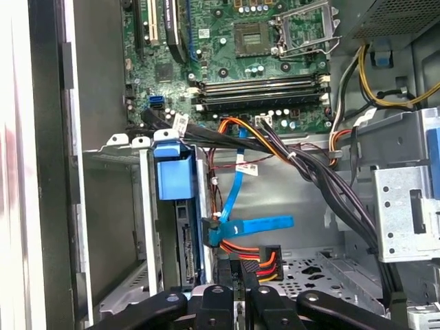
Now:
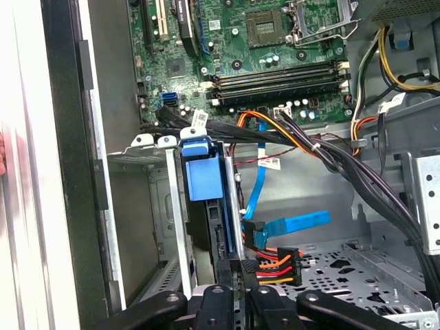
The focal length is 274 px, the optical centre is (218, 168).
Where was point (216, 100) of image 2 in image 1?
[200, 106]
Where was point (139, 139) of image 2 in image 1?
[114, 139]
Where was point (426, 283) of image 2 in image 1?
[383, 291]
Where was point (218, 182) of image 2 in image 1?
[188, 183]
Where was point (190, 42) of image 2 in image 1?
[176, 49]
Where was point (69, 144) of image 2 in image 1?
[46, 139]
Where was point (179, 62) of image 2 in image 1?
[167, 67]
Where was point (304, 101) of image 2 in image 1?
[285, 111]
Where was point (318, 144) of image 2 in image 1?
[294, 153]
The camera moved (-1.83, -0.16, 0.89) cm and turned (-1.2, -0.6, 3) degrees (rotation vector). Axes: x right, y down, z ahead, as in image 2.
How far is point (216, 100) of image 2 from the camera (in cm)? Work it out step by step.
Same point in image 1: (200, 106)
Lens distortion: small
Corrected for the turn = (200, 106) rotated by (1.2, 0.6, -3) degrees = (199, 101)
Parallax in x = 199 − 216 = -17 px
Pixels from centre = 199 − 218 = -19 px
Depth = (focal length × move right − pixels from centre × move ahead) ÷ parallax = (274 × (-1.83) − (-19) × 0.89) ÷ (-17) = (-501.42 − (-16.91)) ÷ (-17) = -484.51 ÷ (-17) = 28.5 cm
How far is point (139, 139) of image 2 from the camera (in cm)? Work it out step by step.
Same point in image 1: (114, 139)
Lens distortion: small
Corrected for the turn = (114, 139) rotated by (1.2, 0.6, -3) degrees = (116, 139)
Parallax in x = 116 − 139 = -23 px
Pixels from centre = 116 − 218 = -102 px
Depth = (focal length × move right − pixels from centre × move ahead) ÷ parallax = (274 × (-1.83) − (-102) × 0.89) ÷ (-23) = (-501.42 − (-90.78)) ÷ (-23) = -410.64 ÷ (-23) = 17.9 cm
